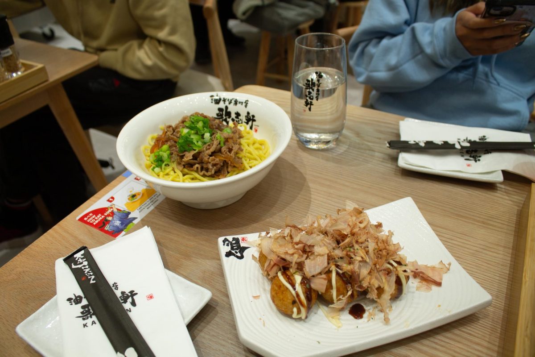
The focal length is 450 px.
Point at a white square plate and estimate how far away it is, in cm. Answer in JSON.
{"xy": [453, 174], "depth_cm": 55.0}
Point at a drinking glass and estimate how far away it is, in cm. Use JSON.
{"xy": [318, 89], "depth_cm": 56.4}
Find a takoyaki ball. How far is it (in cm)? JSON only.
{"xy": [287, 295], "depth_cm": 39.8}
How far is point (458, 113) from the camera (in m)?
0.72
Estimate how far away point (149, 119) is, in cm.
56.9
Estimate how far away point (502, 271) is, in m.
0.45
